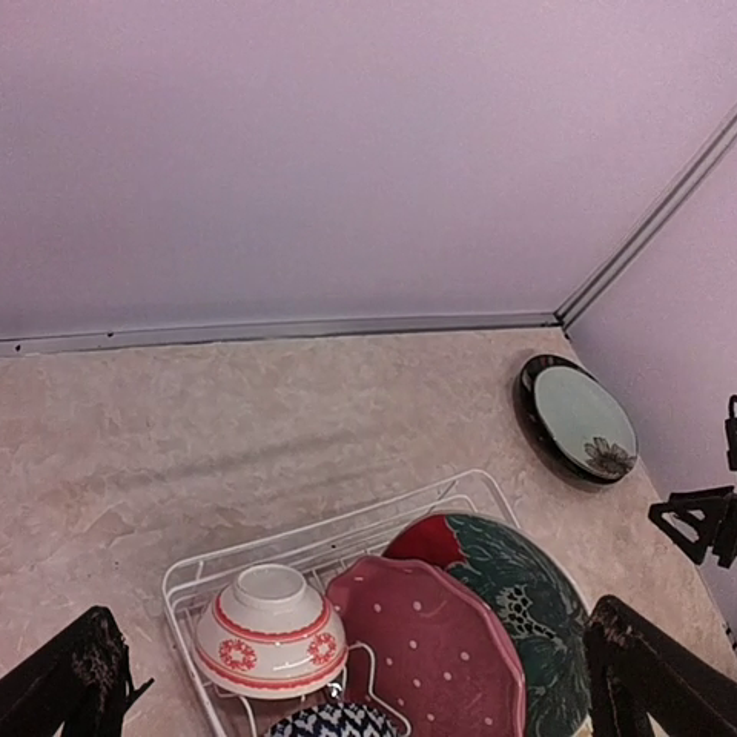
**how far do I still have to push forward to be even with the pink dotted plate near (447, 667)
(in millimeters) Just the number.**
144

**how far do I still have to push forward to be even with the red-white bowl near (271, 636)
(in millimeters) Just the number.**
148

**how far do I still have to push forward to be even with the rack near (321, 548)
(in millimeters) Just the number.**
309

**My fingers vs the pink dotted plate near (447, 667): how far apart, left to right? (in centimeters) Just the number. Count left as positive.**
-6.9

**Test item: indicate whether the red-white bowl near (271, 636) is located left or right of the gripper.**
left

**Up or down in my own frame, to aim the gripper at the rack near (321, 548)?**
down

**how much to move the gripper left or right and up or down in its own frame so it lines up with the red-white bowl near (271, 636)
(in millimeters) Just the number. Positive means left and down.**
48, 205

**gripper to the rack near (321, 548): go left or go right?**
left

